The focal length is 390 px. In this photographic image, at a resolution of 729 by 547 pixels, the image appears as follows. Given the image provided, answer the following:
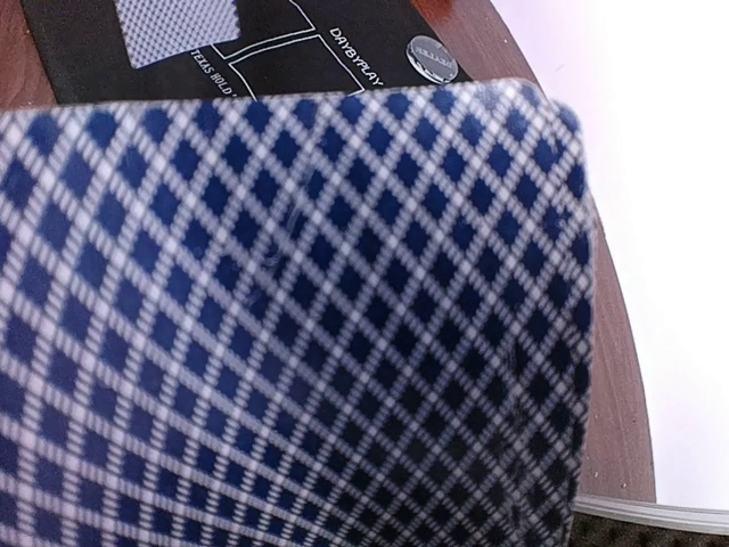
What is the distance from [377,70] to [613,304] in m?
0.392

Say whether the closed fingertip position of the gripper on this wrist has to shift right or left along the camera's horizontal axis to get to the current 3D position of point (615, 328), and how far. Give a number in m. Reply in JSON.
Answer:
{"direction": "right", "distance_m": 0.307}

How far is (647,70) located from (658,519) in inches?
19.58

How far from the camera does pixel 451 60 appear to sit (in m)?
0.369

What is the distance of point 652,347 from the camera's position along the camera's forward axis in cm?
41.9

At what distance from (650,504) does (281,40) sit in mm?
442

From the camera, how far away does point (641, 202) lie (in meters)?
0.416

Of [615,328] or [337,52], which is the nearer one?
[337,52]

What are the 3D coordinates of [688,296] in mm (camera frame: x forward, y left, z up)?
(377, -408, -33)

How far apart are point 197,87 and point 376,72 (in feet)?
0.530

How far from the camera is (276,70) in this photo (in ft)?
0.892

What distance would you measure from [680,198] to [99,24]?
632mm

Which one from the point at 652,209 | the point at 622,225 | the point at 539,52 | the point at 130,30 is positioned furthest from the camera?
the point at 539,52

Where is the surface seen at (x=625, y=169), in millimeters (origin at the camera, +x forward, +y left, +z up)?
(426, -343, 136)

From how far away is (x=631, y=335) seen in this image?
1.421 ft

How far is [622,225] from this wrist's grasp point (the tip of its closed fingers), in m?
0.505

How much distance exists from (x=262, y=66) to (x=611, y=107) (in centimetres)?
44.6

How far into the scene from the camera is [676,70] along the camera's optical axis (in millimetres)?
330

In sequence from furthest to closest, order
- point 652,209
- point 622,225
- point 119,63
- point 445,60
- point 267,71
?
point 622,225
point 652,209
point 445,60
point 267,71
point 119,63

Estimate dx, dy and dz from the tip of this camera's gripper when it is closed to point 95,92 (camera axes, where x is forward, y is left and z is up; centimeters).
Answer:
(10.5, 18.9, 17.6)

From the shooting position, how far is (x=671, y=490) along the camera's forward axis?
38.5cm

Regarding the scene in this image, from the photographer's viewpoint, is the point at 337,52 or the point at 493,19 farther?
the point at 493,19

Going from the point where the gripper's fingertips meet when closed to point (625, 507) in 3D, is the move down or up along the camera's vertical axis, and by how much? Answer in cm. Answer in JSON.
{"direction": "down", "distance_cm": 9.7}

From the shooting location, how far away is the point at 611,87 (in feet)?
1.359

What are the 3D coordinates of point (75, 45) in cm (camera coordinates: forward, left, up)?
(19.5, 21.9, 16.9)

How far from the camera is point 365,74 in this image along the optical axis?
1.027 feet

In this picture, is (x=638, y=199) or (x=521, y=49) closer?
(x=638, y=199)
